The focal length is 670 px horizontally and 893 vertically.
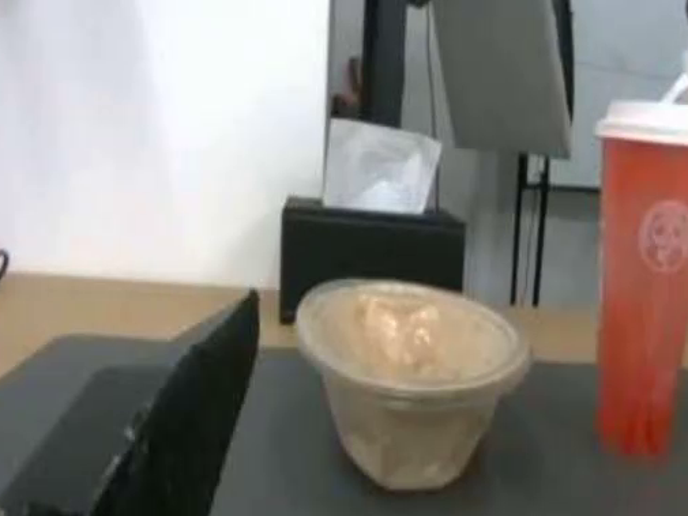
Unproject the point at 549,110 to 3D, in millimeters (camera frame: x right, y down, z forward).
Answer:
(584, -315, 1826)

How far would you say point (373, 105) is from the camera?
3.282 ft

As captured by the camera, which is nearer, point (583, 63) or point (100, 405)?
point (100, 405)

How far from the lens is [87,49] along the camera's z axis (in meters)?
0.86

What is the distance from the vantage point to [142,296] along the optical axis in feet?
2.64

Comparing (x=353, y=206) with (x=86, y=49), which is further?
(x=86, y=49)

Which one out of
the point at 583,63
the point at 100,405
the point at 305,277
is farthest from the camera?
the point at 583,63

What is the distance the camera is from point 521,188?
2691mm

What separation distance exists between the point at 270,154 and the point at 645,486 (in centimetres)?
58.0

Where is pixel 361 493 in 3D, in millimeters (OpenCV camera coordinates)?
(12, 107, 396)

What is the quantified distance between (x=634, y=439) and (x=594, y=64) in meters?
2.56

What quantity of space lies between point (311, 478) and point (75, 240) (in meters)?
0.57

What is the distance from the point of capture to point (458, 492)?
15.61 inches

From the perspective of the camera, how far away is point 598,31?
2.72 metres

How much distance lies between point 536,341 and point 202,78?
0.47m

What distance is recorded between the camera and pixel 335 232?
2.340ft

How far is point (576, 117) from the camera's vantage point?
276.4cm

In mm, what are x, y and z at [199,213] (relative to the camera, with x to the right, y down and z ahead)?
(-173, -40, 872)

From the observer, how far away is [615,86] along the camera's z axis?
2745mm

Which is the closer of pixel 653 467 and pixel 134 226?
pixel 653 467

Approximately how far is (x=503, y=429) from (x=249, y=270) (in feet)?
1.53

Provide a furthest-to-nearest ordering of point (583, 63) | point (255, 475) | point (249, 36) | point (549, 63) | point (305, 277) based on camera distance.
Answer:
1. point (583, 63)
2. point (549, 63)
3. point (249, 36)
4. point (305, 277)
5. point (255, 475)

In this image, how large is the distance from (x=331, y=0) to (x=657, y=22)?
2344mm
